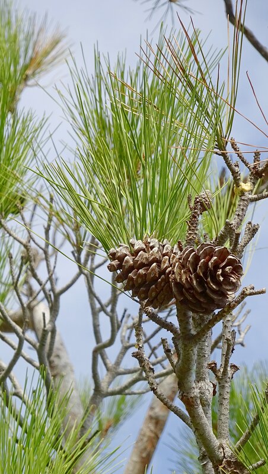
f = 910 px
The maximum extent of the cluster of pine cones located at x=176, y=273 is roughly 111 millimetres.
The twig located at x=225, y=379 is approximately 12 millimetres in width.
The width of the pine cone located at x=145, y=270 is 64 millimetres.
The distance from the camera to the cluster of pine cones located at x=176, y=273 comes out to 757 millimetres.
